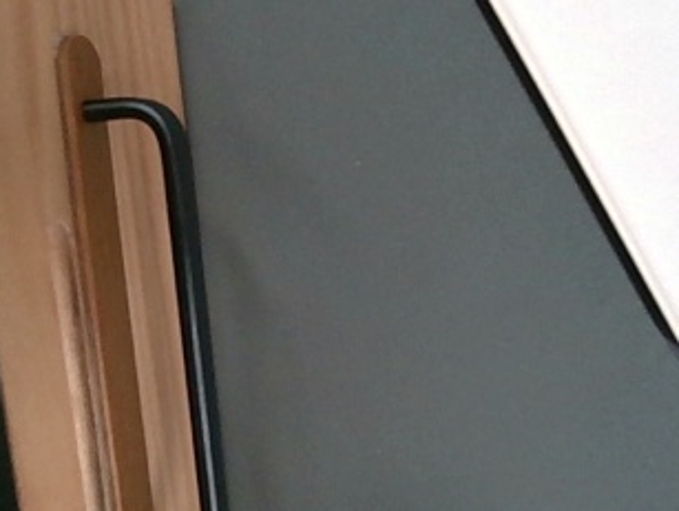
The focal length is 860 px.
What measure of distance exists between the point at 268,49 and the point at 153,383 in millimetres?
166

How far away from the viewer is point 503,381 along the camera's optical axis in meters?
0.41

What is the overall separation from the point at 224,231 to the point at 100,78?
0.14 meters

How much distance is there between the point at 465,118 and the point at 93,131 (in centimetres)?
18.0

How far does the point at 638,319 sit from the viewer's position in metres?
0.40

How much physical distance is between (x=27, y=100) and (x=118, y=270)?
0.244 feet

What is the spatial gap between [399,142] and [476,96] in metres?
0.04

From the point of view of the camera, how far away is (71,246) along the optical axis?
25.9cm

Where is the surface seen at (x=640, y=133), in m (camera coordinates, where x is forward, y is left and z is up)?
(0.381, -0.128, 0.053)

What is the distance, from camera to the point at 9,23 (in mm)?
225

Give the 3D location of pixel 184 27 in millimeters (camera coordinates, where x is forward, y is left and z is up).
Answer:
(393, 73, 107)

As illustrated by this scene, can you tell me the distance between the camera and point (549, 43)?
1.241ft

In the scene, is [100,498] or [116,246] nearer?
[100,498]

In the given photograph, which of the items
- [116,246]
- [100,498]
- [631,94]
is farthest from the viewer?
[631,94]

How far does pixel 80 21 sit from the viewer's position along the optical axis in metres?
0.28

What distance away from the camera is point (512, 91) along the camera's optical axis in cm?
38.5

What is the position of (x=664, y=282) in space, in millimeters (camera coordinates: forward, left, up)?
(392, -142, -12)

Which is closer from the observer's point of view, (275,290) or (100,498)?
(100,498)

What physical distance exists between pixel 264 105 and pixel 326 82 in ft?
0.10

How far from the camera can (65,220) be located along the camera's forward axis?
254mm

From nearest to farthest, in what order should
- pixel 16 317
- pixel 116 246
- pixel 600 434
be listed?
pixel 16 317 < pixel 116 246 < pixel 600 434

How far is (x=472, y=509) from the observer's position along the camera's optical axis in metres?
0.42
